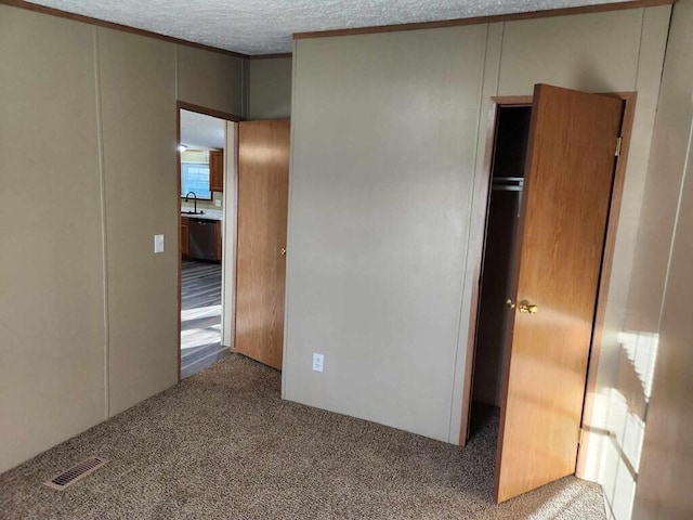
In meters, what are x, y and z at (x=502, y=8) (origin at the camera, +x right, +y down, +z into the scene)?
(0.76, -1.23, 2.29)

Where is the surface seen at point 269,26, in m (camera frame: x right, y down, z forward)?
(-0.45, -1.36, 2.73)

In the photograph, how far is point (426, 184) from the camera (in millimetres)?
2672

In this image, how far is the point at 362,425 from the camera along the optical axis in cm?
295

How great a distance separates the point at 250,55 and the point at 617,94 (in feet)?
8.41

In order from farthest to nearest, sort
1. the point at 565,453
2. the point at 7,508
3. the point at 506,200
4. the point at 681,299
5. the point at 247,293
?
the point at 247,293
the point at 506,200
the point at 565,453
the point at 7,508
the point at 681,299

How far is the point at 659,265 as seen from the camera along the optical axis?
194 cm

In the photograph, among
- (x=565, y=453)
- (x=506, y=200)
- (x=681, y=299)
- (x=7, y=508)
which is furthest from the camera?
(x=506, y=200)

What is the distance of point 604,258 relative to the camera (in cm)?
233

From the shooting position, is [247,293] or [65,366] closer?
[65,366]

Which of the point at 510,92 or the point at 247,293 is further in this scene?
the point at 247,293

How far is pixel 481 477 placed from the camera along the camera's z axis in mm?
2471

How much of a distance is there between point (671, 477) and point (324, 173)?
2227mm

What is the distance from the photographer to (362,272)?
2896 mm

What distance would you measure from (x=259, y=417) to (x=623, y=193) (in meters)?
2.42

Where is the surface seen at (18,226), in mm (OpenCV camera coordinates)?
(-1589, -160, 2273)

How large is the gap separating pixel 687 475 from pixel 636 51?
1.82 meters

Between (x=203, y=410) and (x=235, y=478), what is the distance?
790 millimetres

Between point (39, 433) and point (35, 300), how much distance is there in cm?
72

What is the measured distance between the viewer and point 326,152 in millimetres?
2908

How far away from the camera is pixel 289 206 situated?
121 inches

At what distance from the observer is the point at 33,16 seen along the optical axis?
225cm

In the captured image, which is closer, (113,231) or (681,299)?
(681,299)
